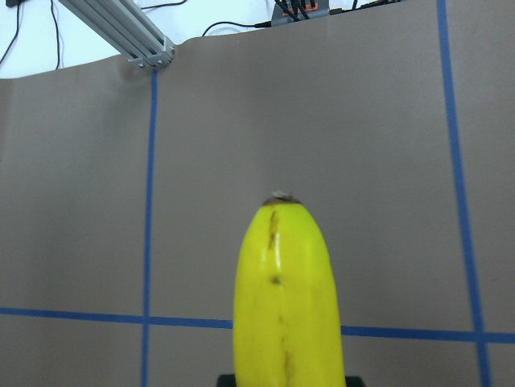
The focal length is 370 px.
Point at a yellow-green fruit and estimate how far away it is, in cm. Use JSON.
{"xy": [286, 336], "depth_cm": 12.6}
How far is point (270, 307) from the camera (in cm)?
13.1
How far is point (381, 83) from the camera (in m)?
0.46
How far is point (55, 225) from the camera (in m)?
0.60
